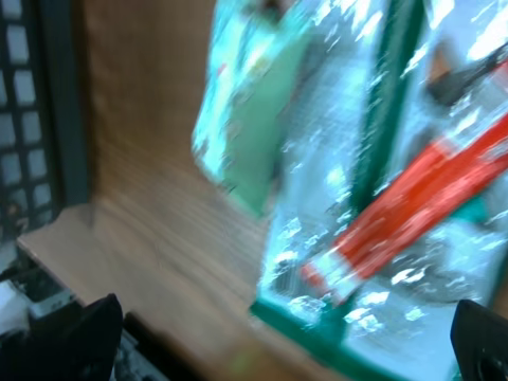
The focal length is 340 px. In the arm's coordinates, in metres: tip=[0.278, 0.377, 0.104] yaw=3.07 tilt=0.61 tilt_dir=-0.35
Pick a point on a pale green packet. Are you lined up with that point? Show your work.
Pale green packet: pixel (258, 43)
Spot straight below the gripper: (392, 219)
Offset right in the picture: about -0.063 m
Offset up in the picture: about 0.082 m
Picture right, in the arm's axes = (cos(yaw), sin(yaw)) = (cos(3.07), sin(3.07)) = (-0.997, 0.072)
Picture up, in the arm's axes = (-sin(yaw), cos(yaw)) = (-0.072, -0.997)
Move = offset right * picture right + offset up * picture up = -0.063 * (-0.997, 0.072) + 0.082 * (-0.072, -0.997) = (0.057, -0.086) m
New position = tip + move = (0.278, 0.377) + (0.057, -0.086) = (0.335, 0.291) m
Length of the move = sqrt(0.057^2 + (-0.086)^2) = 0.103 m
Lined up (within 0.02 m)? 0.103 >= 0.02, so no
